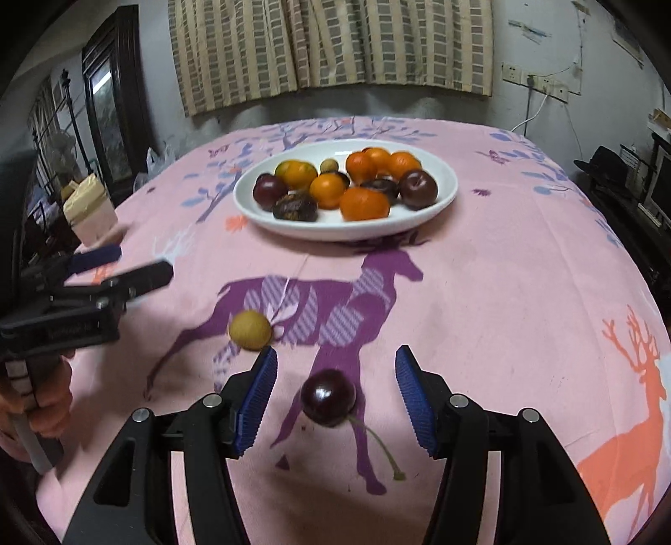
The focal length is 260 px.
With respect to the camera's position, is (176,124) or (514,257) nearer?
(514,257)

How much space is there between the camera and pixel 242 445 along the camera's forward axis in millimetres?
64

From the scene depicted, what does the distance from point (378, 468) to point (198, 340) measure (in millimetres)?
149

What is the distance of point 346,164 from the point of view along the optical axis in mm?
276

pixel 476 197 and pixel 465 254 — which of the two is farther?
pixel 476 197

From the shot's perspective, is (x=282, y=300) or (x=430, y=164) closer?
(x=282, y=300)

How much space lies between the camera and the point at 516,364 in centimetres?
12.8

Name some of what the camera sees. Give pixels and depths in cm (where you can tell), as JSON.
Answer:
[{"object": "plate", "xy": [440, 201]}, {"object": "cherry", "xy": [327, 397], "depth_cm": 11.6}]

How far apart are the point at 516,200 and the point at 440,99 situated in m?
0.865

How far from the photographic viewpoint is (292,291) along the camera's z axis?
192 millimetres

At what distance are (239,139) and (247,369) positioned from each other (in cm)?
61.6

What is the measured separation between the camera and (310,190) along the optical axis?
0.253m

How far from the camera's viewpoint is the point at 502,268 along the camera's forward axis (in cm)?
18.3

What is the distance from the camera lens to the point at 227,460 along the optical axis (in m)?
0.110

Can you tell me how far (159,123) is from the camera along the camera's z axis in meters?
1.075

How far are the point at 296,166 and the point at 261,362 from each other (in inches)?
8.73

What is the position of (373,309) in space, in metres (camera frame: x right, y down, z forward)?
(0.025, 0.016, 0.174)

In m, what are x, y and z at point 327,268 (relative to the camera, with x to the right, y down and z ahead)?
(-0.007, -0.014, 0.204)
